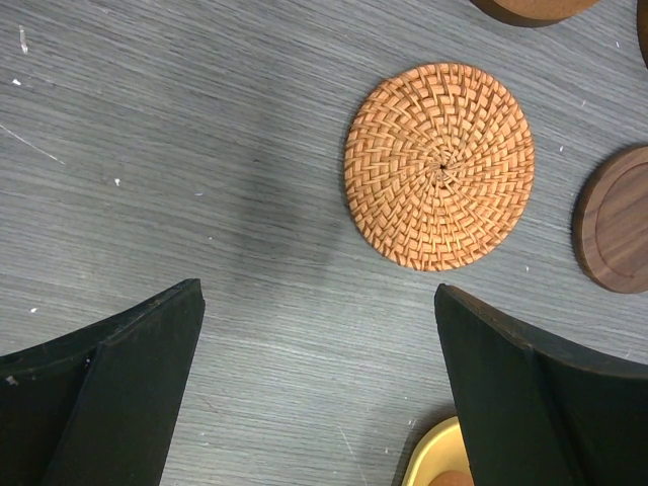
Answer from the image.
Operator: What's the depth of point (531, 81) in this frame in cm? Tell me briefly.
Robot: Somewhere near 21.1 centimeters.
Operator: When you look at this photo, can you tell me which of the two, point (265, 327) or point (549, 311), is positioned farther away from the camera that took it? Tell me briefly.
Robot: Farther: point (549, 311)
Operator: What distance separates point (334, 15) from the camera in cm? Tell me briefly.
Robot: 18.7 centimeters from the camera.
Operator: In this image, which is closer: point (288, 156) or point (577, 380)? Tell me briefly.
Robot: Should be point (577, 380).
